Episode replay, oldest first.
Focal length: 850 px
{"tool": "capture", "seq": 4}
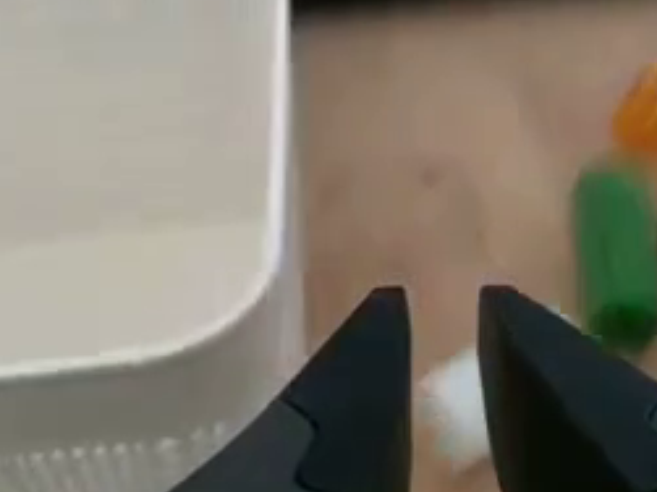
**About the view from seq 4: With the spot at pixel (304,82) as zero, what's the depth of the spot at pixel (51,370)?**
About -45.8 cm.

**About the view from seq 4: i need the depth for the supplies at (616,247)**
About 39.4 cm.

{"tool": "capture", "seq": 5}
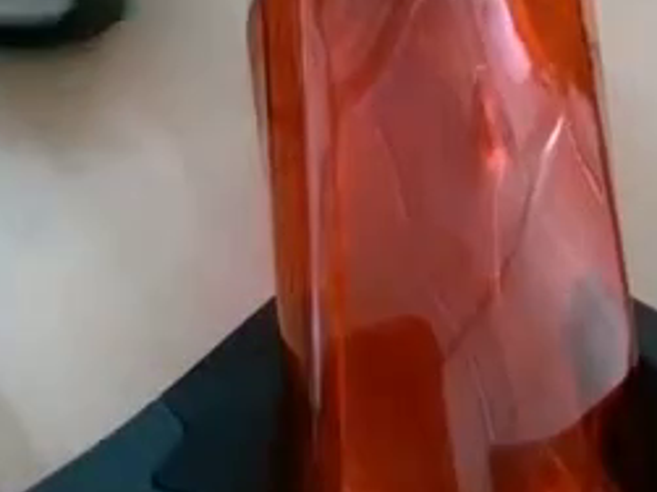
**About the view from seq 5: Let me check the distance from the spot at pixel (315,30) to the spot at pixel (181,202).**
About 3.8 cm.

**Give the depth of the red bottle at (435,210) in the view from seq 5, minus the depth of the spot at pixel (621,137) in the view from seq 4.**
-43.6 cm.

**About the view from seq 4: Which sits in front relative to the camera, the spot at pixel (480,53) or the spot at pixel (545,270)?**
The spot at pixel (545,270).

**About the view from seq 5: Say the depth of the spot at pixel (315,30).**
About 7.7 cm.

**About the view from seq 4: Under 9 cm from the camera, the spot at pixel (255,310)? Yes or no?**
No.

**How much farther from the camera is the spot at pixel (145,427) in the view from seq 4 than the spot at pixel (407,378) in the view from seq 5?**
8.1 cm.

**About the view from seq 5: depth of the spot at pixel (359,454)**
About 7.0 cm.

